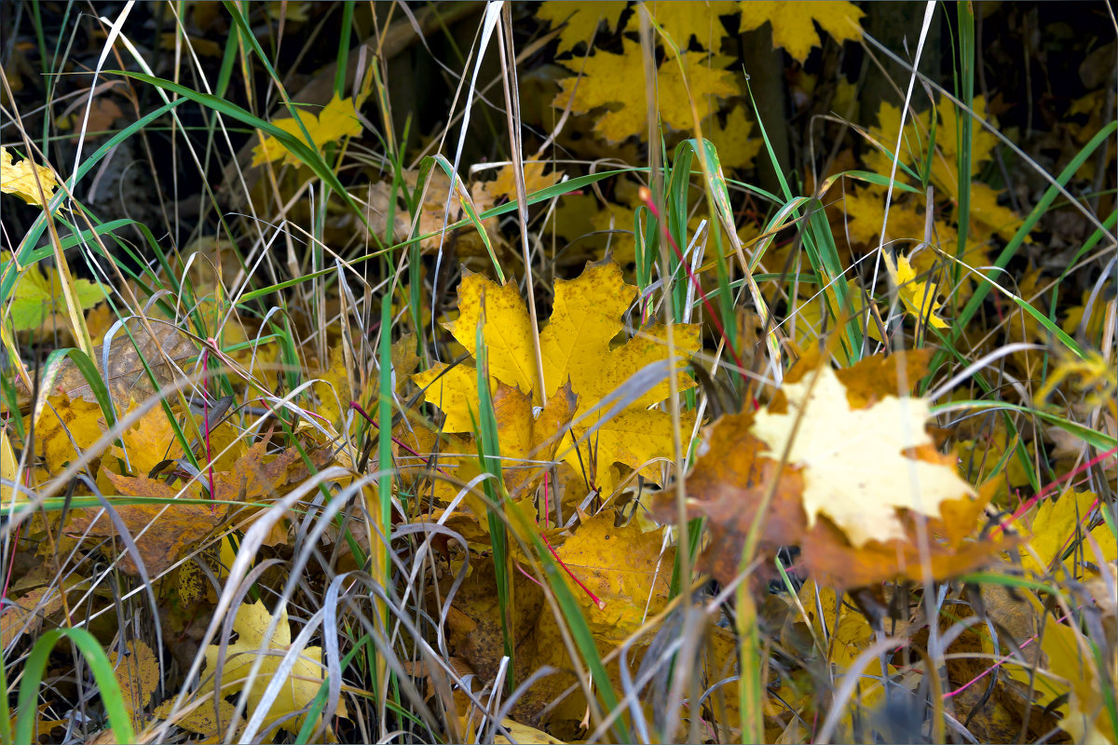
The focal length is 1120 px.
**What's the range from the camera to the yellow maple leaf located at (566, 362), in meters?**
0.52 m

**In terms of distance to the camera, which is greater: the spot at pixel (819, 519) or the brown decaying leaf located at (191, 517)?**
The brown decaying leaf located at (191, 517)

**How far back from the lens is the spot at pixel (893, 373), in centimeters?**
37 cm

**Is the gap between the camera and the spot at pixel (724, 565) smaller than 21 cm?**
No

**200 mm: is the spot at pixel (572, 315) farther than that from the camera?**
Yes

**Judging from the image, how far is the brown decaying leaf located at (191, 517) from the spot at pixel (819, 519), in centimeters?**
27 cm

